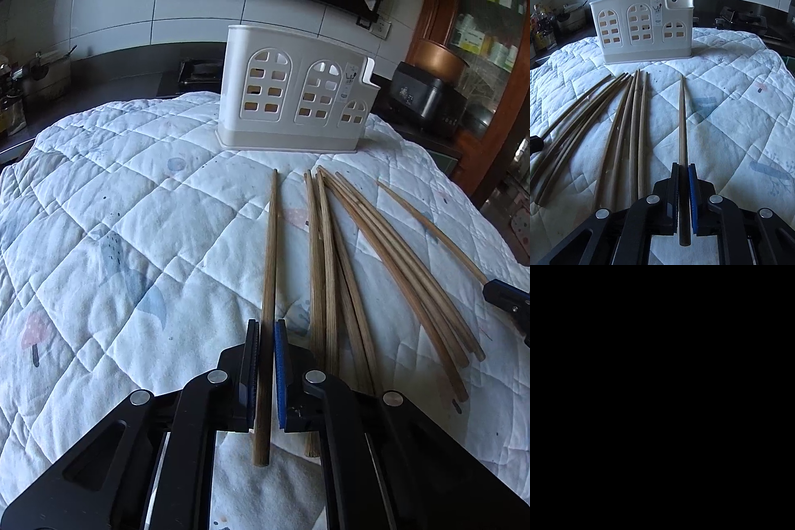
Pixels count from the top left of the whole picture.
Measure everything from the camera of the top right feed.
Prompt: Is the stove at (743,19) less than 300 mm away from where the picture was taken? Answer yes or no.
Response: no

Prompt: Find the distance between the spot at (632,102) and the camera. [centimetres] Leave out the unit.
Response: 22.1

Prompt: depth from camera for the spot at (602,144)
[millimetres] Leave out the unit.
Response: 181

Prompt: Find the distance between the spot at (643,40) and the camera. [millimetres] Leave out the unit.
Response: 271

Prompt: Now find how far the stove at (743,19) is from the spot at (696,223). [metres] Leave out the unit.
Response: 0.841

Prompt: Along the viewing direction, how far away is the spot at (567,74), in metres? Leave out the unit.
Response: 0.315

